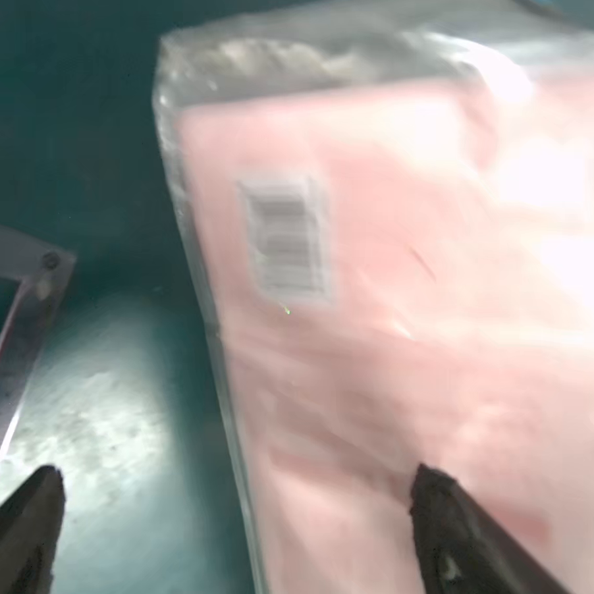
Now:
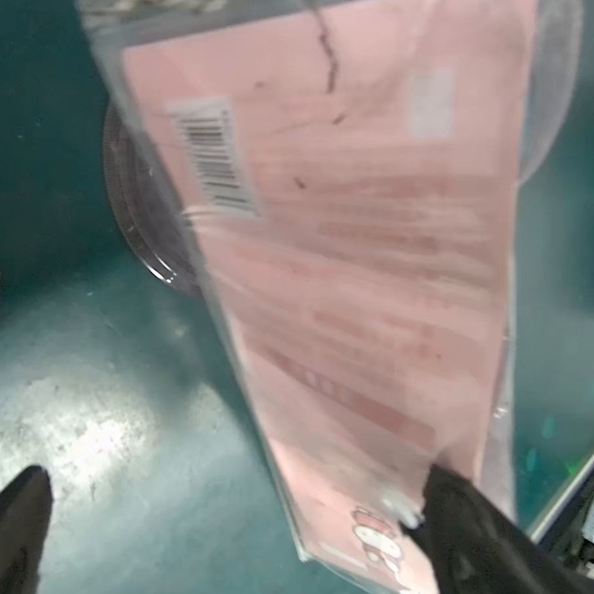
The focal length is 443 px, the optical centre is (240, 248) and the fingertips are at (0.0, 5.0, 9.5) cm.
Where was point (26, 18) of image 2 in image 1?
[129, 8]
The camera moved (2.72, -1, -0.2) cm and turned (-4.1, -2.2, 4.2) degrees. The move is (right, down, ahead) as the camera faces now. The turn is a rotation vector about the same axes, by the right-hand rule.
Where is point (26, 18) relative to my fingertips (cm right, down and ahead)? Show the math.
In image 1: (129, 8)
Lens distortion: small
Without the rotation = (129, 8) rotated by (4.1, 2.2, -4.2) degrees = (124, -23)
Parallax in x = 124 - 26 = 98 px
Pixels from centre = 124 - 240 = -116 px
Depth = (focal length * move right - pixels from centre * move ahead) / parallax = (443 * 2.72 - (-116) * (-0.2)) / 98 = (1204.96 - 23.2) / 98 = 1181.76 / 98 = 12.1 cm
Right of the camera: about -5.8 cm
Down from the camera: about -5.8 cm
From the fingertips = (right, down, depth) - fingertips = (-5.8, -5.8, 12.1) - (0.0, 5.0, 9.5) = (-5.8, -10.8, 2.6) cm
Is that point where the fingertips would close? no
